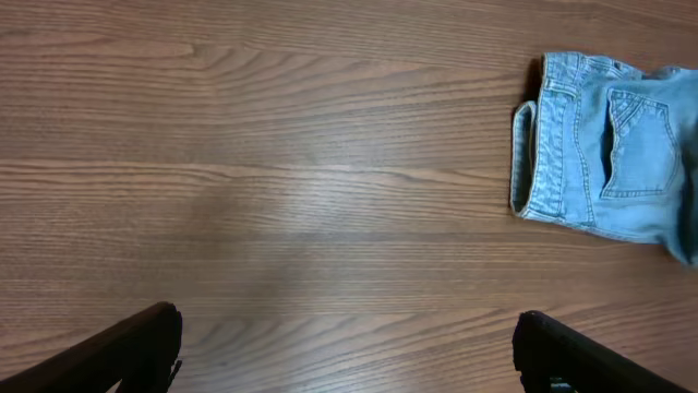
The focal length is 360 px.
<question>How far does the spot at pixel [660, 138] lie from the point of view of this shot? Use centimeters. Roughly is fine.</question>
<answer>43</answer>
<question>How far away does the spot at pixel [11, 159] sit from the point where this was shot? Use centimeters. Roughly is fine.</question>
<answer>33</answer>
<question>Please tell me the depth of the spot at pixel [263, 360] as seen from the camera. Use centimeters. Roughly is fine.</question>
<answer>37</answer>
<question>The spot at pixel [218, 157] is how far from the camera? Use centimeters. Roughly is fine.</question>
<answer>36</answer>
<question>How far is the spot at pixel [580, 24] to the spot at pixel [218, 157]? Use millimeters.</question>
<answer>474</answer>
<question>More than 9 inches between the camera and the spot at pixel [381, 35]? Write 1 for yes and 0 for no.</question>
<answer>1</answer>
